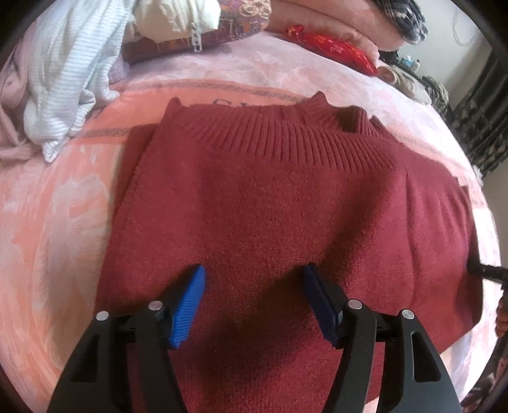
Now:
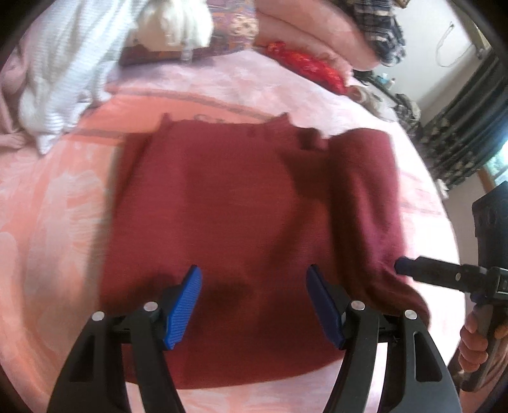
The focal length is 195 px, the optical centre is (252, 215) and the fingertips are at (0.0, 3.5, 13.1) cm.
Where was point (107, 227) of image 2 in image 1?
[110, 238]
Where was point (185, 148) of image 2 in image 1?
[196, 136]
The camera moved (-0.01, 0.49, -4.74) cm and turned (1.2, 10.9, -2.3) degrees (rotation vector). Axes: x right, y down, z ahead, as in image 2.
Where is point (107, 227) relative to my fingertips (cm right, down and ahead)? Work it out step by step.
Same point in image 1: (110, 238)
Lens distortion: noticeable, but triangulation still works here
With the camera's turn undone = (110, 238) rotated by (-1.2, -10.9, 2.3) degrees = (41, 239)
Parallax in x = 41 − 107 = -66 px
Pixels from centre = 41 − 252 = -211 px
Depth = (focal length × move right − pixels from centre × move ahead) / parallax = (195 × (-0.01) − (-211) × (-4.74)) / (-66) = (-1.95 − 1000.14) / (-66) = -1002.09 / (-66) = 15.2 cm
Right of the camera ≈ -14.2 cm
Down from the camera ≈ 1.2 cm
Offset = (right, down, depth) − fingertips = (-14.2, 1.2, 15.2) − (0.0, 3.5, 13.1) = (-14.2, -2.3, 2.1) cm
Between the fingers? no
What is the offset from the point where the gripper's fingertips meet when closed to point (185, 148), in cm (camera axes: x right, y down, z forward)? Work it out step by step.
Same point in image 1: (196, 136)
Lens distortion: too large to triangulate
Depth by eye ≈ 18.9 cm
Right of the camera ≈ -7.2 cm
Down from the camera ≈ -7.1 cm
Offset = (right, down, depth) − fingertips = (-7.2, -7.1, 18.9) − (0.0, 3.5, 13.1) = (-7.2, -10.6, 5.8) cm
Between the fingers? no
